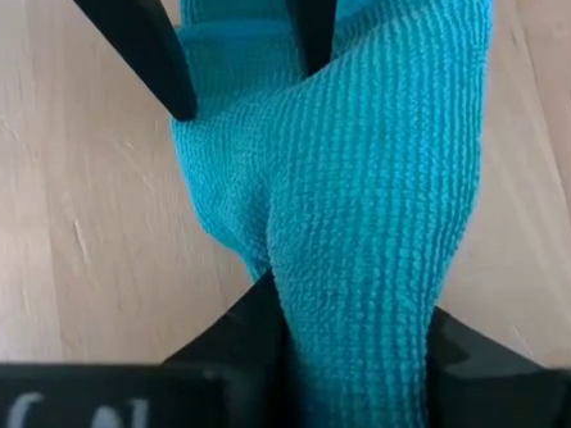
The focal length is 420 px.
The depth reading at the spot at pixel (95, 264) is 0.110 metres.
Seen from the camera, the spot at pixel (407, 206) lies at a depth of 0.078 metres.
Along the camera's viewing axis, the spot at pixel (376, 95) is 0.084 metres out.
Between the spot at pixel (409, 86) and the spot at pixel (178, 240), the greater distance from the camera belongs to the spot at pixel (178, 240).
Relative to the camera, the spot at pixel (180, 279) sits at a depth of 0.108 metres.
